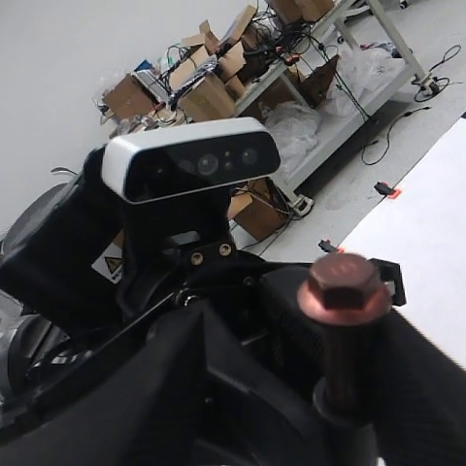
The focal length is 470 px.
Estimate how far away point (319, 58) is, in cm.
330.2
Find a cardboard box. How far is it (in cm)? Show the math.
Pixel: (208, 102)
Edges: (193, 118), (226, 89)
Size in the image = √((226 − 193)² + (118 − 89)²) = 44 px
Actual size ≈ 22.1 cm
Distance from the camera = focal length × actual size ÷ size in the image = 470 × 22.1 ÷ 44 = 236.1 cm
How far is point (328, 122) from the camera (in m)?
2.87
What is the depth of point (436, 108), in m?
2.56
